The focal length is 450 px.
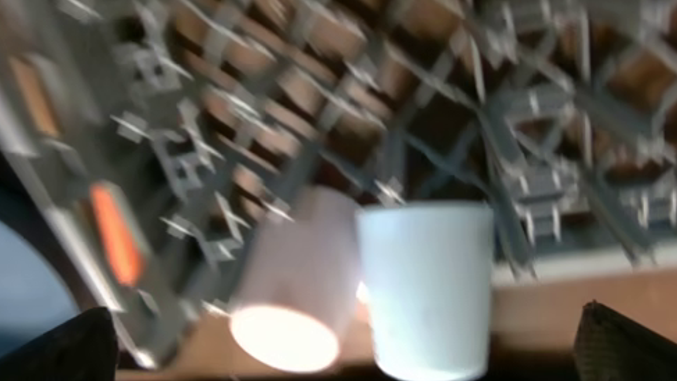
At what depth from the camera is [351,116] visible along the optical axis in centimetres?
27.4

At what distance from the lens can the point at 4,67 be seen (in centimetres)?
20.1

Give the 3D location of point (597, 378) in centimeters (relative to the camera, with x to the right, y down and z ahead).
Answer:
(4.8, 3.5, 8.2)

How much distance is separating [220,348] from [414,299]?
0.811ft

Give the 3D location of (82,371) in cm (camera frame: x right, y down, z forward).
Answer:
(-4.4, 3.1, 8.0)

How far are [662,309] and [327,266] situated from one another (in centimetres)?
25.8

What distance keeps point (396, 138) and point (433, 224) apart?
61 mm

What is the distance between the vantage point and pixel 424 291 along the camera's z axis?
8.42 inches

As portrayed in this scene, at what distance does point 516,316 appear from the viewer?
33.9cm

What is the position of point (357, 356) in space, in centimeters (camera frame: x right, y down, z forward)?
(1.6, 13.7, 37.5)

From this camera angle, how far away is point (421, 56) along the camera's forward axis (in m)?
0.253

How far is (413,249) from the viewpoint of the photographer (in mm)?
213

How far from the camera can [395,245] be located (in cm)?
21.7

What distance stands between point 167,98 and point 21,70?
0.064m

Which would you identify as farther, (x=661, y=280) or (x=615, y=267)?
(x=661, y=280)

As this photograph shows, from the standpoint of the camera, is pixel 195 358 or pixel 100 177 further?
pixel 195 358

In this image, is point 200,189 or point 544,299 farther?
point 544,299

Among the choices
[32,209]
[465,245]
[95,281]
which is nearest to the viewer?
[465,245]

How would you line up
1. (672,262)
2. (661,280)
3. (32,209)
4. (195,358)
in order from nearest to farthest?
(672,262)
(661,280)
(32,209)
(195,358)

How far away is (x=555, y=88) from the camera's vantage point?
0.791 ft

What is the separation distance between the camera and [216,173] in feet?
0.868

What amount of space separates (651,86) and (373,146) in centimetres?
15.9

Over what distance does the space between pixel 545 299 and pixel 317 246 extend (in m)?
0.191
